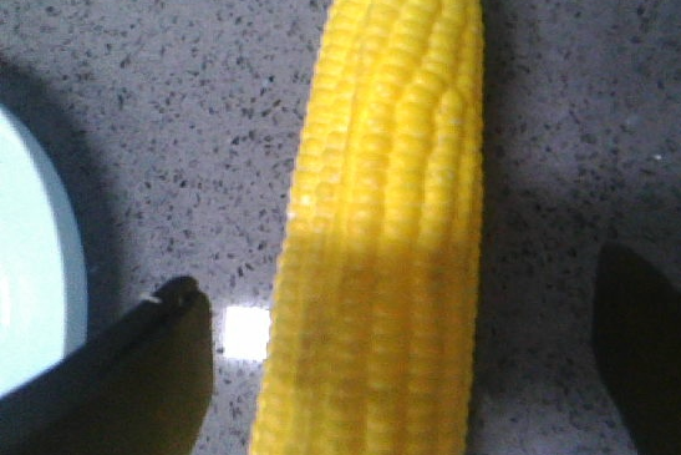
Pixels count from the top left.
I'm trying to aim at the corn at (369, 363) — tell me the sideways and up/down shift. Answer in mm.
Jog 9mm left and 19mm down.
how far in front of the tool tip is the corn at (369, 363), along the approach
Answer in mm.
It's 10mm.
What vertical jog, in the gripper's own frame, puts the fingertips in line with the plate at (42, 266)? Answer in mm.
Move 30mm down.
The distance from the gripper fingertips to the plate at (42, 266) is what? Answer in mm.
135mm in a straight line.
